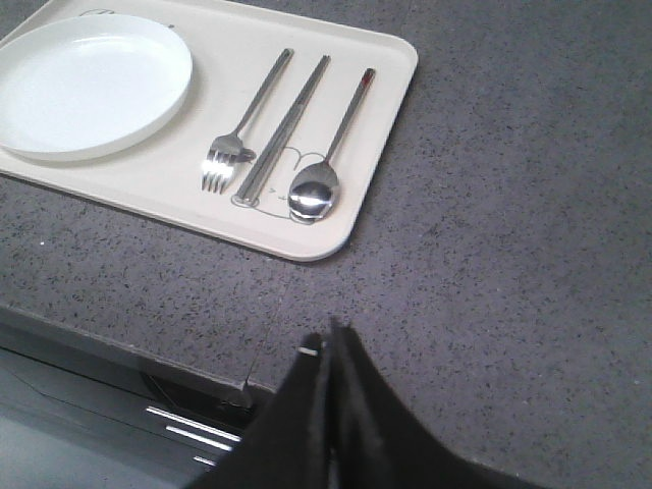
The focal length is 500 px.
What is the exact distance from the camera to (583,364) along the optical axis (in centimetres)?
30.6

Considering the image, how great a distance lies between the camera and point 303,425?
0.076 metres

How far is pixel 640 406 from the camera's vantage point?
291 millimetres

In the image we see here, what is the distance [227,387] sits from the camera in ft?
0.991

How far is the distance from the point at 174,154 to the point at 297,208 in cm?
11.9

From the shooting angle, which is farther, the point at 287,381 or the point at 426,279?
the point at 426,279

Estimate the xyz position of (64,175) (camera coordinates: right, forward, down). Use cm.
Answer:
(-20.3, 39.8, -4.5)

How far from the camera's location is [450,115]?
17.08 inches

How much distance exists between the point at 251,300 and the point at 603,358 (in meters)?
0.223

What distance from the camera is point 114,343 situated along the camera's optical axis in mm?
317

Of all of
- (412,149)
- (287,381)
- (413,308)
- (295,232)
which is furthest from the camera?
(412,149)

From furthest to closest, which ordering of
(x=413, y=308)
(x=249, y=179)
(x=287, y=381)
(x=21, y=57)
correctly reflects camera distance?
(x=21, y=57)
(x=249, y=179)
(x=413, y=308)
(x=287, y=381)

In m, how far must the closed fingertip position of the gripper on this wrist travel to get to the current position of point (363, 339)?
0.205

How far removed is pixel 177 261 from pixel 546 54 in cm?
38.9

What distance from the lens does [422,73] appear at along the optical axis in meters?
0.466

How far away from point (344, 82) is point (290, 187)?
14.0 cm

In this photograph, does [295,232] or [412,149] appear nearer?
[295,232]

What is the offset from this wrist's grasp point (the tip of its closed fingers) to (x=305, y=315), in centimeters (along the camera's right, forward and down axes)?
(-1.5, 21.1, 2.2)

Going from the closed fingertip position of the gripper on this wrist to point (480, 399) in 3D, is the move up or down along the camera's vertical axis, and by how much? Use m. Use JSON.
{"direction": "down", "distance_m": 0.066}

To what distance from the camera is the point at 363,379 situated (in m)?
0.090

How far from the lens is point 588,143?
1.354 ft

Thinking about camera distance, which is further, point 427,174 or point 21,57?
point 21,57

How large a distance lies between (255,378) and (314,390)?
0.229 m

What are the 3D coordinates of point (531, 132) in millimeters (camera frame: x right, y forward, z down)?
(174, 420, -83)

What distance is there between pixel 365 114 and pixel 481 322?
20.5 cm

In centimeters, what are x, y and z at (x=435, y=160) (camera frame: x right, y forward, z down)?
(9.0, 40.3, -5.8)

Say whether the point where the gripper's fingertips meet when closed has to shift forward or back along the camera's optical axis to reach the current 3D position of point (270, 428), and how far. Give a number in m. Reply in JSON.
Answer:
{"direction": "back", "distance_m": 0.041}
